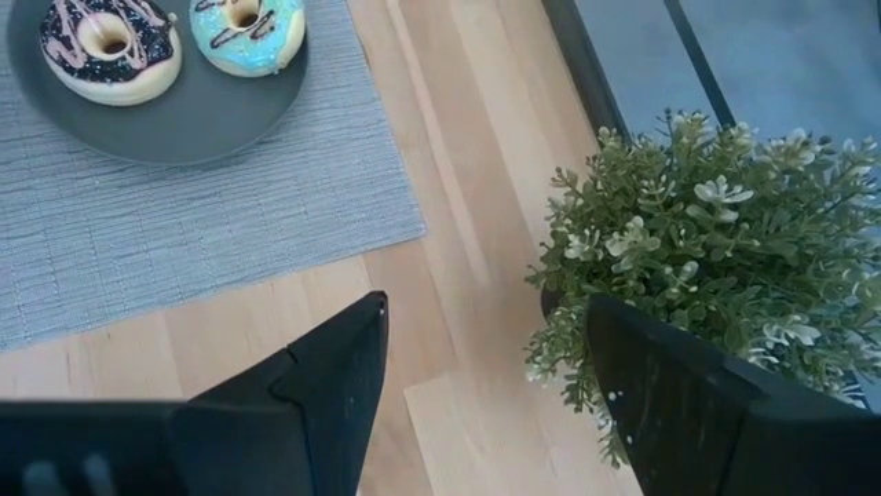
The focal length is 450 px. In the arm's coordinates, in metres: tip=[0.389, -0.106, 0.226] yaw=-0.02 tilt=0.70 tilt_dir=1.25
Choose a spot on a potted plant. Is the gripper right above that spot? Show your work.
Potted plant: pixel (716, 262)
Going straight down, the gripper lands at: (378, 362)
Gap right in the picture ≈ 0.128 m
Gap up in the picture ≈ 0.037 m
Picture right, in the arm's axes = (cos(yaw), sin(yaw)) = (cos(-0.02), sin(-0.02)) = (1.000, -0.020)
Picture up, in the arm's axes = (-sin(yaw), cos(yaw)) = (0.020, 1.000)
Move = gap right × picture right + gap up × picture up = 0.128 × (1.000, -0.020) + 0.037 × (0.020, 1.000) = (0.129, 0.034) m
Target = tip + move = (0.389, -0.106) + (0.129, 0.034) = (0.518, -0.072) m
Length of the move = √(0.129² + 0.034²) = 0.133 m
Lined up (within 0.02 m)? 0.133 ≥ 0.02, so no
